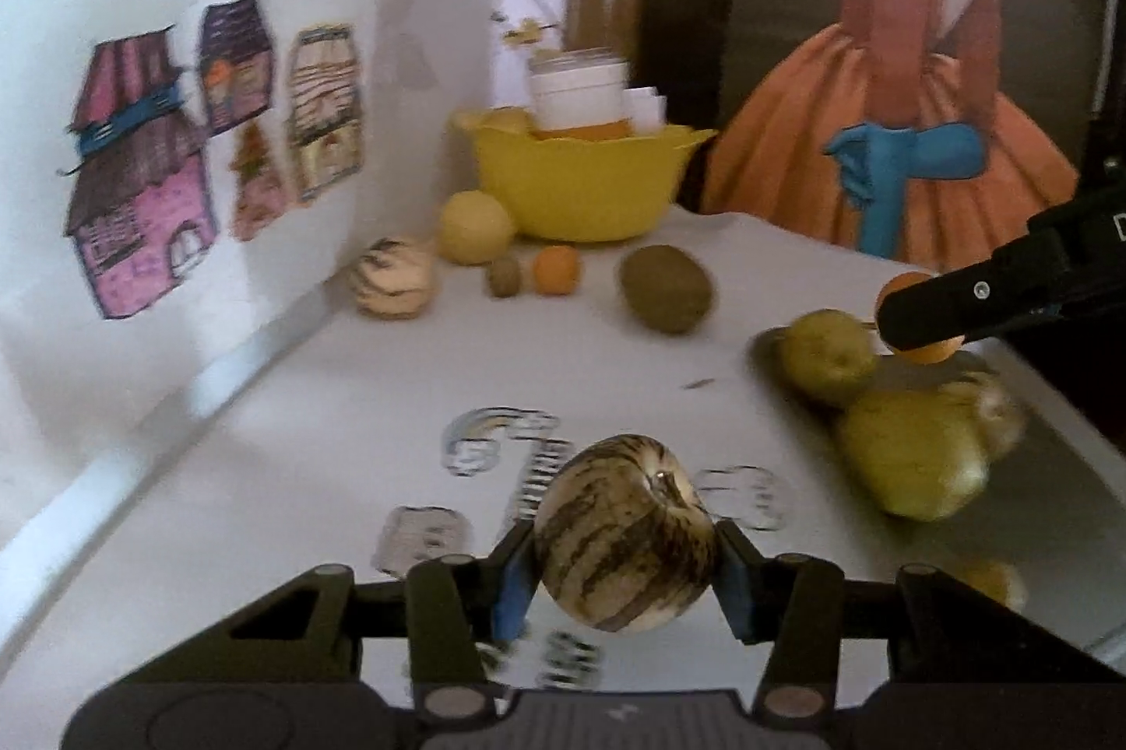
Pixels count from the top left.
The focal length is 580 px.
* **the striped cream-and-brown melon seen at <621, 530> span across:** 4.2 cm
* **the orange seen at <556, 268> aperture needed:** 3.2 cm
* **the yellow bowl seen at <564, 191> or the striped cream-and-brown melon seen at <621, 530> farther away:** The yellow bowl
